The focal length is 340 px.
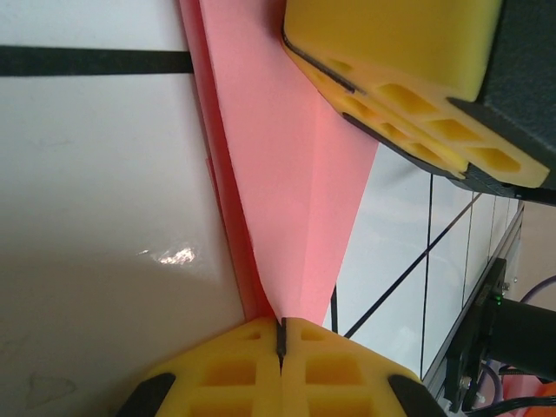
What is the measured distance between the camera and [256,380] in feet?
0.206

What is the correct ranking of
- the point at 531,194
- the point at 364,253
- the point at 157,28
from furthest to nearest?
the point at 364,253, the point at 531,194, the point at 157,28

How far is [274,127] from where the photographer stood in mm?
85

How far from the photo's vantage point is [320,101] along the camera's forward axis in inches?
3.81

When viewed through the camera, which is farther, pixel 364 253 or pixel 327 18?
pixel 364 253

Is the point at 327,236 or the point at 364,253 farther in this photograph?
the point at 364,253

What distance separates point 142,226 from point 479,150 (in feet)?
0.232

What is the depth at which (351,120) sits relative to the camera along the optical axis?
0.107 meters

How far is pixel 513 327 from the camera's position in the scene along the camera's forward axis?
0.313 m

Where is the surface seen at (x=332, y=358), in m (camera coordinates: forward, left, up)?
(0.071, -0.012, -0.031)

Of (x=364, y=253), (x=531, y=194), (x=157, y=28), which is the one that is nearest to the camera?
(x=157, y=28)

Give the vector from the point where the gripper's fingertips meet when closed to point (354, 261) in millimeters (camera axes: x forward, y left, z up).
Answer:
(37, -28, 15)

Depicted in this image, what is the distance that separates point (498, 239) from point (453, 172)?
1.227 ft

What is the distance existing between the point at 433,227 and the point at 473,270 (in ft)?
0.487

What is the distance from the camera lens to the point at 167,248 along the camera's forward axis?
0.069 m

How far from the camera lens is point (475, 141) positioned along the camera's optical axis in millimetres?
67

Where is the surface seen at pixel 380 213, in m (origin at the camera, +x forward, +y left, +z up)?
(0.142, -0.043, -0.001)

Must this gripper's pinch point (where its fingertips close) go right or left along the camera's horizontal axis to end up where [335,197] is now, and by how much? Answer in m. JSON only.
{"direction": "right", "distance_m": 0.018}

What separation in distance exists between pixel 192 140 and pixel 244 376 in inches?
1.99

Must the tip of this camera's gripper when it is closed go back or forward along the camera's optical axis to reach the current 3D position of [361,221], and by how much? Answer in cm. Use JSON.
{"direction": "forward", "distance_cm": 3.7}

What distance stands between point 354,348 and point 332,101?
6.5cm

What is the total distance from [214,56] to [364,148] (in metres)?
0.069

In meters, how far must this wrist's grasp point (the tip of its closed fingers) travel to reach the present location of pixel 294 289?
0.013

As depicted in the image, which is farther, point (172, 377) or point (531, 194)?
point (531, 194)

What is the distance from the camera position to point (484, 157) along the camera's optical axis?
74 millimetres

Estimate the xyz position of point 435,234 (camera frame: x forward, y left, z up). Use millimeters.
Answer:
(206, -96, -14)

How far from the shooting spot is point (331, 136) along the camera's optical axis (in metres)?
0.105
